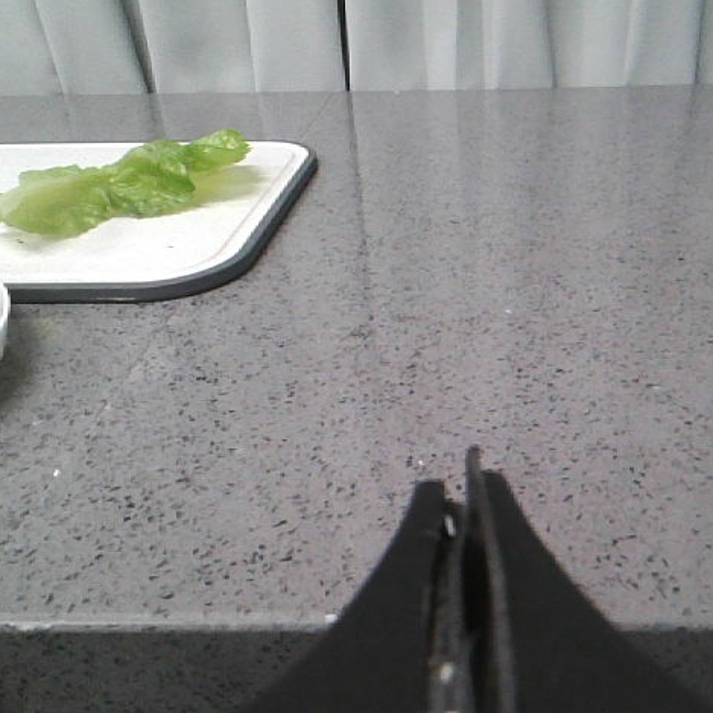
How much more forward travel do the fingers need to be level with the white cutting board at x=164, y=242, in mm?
roughly 283 mm
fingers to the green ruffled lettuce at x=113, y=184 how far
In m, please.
roughly 0.387 m
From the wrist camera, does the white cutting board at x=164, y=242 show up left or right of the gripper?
left
